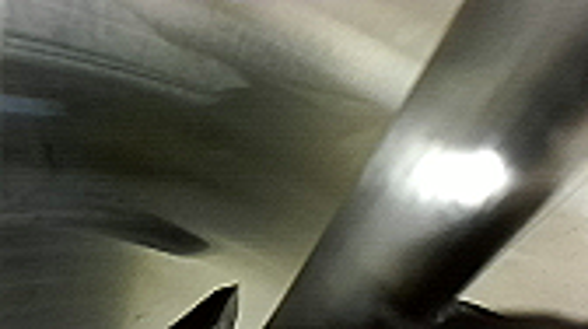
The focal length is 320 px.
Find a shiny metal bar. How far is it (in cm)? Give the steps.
Pixel: (463, 176)
Edges: (387, 139), (524, 223)
Size in the image = sqrt((524 - 387)**2 + (223 - 139)**2) = 161 px
Actual size ~ 3.6 cm
Distance = focal length * actual size / size in the image = 320 * 3.6 / 161 = 7.2 cm
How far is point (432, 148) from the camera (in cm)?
7.2
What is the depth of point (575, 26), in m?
0.061
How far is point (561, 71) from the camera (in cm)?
6.2
